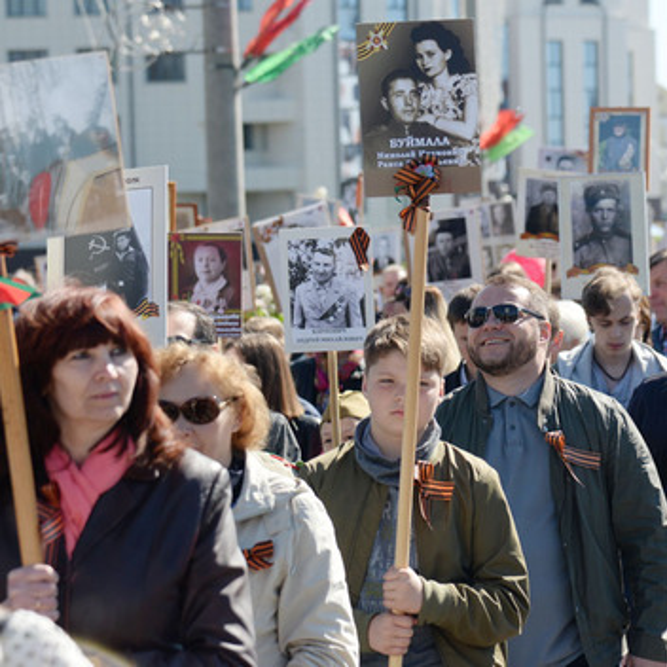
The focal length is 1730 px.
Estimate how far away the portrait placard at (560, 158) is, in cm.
1359.4
